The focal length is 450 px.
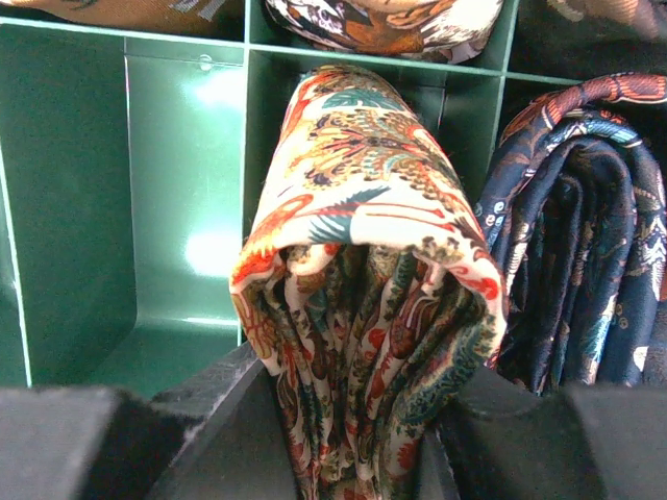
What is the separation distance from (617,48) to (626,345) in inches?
2.54

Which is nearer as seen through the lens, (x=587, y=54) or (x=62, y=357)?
(x=587, y=54)

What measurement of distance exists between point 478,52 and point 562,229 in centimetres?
5.0

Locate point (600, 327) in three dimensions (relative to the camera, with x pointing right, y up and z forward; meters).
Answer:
(0.064, -0.018, 0.103)

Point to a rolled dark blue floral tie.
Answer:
[630, 240]

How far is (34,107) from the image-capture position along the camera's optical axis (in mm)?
119

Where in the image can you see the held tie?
[370,188]

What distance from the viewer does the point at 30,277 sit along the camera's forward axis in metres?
0.124

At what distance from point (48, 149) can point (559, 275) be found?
0.464ft

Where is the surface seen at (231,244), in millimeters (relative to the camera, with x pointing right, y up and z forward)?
(-41, 2, 187)

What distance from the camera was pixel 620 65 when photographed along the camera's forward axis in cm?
8.5

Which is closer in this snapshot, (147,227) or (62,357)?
(62,357)

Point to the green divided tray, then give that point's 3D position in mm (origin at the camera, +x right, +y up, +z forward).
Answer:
(182, 178), at (-58, 28, 177)

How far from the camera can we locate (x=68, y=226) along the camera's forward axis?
0.139m

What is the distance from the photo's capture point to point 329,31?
89mm

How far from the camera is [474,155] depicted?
4.39 inches

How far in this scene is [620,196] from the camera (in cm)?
9.3

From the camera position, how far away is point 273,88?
117 millimetres

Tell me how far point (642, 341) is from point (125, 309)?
0.579 ft
